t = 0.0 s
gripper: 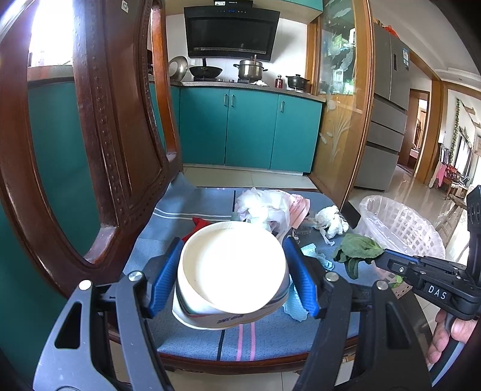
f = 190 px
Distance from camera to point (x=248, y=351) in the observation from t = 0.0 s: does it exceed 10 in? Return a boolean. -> false
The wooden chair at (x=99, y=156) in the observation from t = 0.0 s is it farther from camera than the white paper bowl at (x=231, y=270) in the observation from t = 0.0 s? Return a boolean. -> true
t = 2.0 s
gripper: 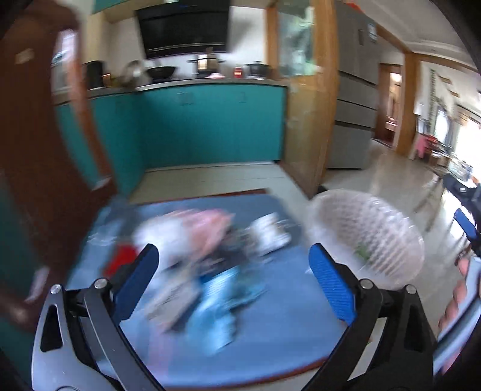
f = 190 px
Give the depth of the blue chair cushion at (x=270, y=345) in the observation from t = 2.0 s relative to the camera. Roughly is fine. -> 7 in
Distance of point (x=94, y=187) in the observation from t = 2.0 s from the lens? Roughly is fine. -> 12 in
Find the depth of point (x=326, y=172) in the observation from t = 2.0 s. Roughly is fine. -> 65 in
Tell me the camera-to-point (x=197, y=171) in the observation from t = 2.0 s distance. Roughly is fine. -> 64 in
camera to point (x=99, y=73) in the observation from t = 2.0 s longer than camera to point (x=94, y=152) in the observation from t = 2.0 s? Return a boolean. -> true
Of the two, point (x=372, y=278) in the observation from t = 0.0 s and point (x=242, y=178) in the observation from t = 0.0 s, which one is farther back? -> point (x=242, y=178) in the observation from t = 0.0 s
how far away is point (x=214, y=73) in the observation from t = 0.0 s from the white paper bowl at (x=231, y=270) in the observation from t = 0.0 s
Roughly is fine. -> 70 in
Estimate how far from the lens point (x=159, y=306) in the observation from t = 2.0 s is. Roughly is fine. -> 7 in
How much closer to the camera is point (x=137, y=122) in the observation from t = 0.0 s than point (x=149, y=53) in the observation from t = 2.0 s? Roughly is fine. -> 43 in
